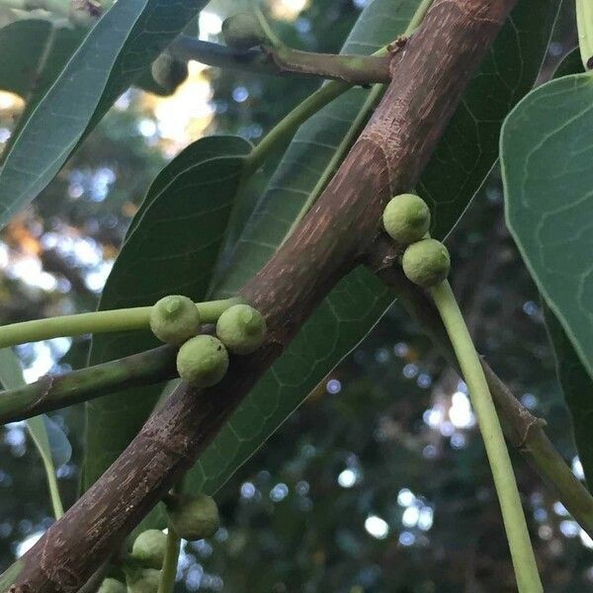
The fig cluster at pixel column 206, row 347 is roughly 22 millimeters across.
The physical width of the unripe fig at pixel column 203, row 361 comes out to 11 millimeters.
A grasp on the tree branch at pixel column 286, row 61 requires a jaw opening of about 7 millimeters.
From one end to the other, the leaf stem at pixel column 490, row 441 is roughly 67 millimeters.
The camera depth at the unripe fig at pixel column 203, row 361 is 256 millimeters.
Taking depth into account, the leaf stem at pixel column 490, row 441 and the fig cluster at pixel column 206, row 347 are 62 millimeters apart.
Measured from the camera, the leaf stem at pixel column 490, row 441 is 268 millimeters away.
